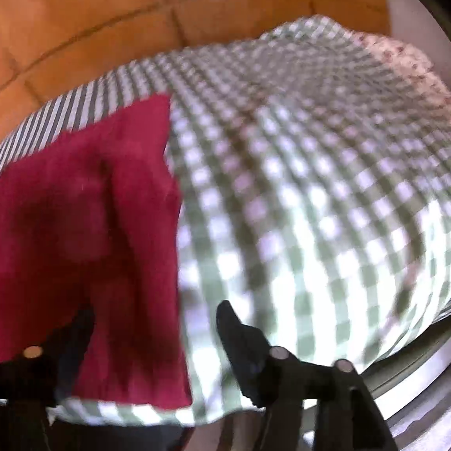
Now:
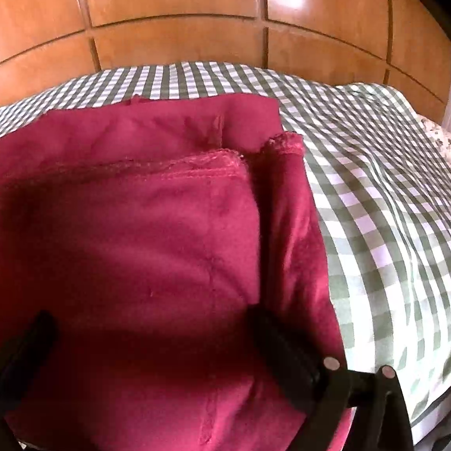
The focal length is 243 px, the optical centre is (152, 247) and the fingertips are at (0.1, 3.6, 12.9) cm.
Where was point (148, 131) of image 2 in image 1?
[63, 169]
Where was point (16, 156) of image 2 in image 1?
out of view
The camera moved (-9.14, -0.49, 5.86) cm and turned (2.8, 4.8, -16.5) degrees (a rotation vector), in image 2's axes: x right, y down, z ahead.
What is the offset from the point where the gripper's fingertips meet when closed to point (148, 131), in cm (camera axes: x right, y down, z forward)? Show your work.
In image 1: (63, 169)
Lens distortion: too large to triangulate
Depth by eye ≈ 19.0 cm
Right of the camera ≈ -0.3 cm
Down from the camera ≈ -9.9 cm
From the fingertips = (right, down, depth) − fingertips = (-0.3, -9.9, 19.0) − (0.1, 3.6, 12.9) = (-0.4, -13.5, 6.1) cm
If I closed now, would that point be between the fingertips? no
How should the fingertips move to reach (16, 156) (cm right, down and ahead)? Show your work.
In image 1: out of view, so can't triangulate
Depth by eye ≈ 19.7 cm
Right of the camera ≈ -13.2 cm
Down from the camera ≈ -8.8 cm
From the fingertips = (right, down, depth) − fingertips = (-13.2, -8.8, 19.7) − (0.1, 3.6, 12.9) = (-13.3, -12.4, 6.8) cm
If I closed now, would that point be between the fingertips? no
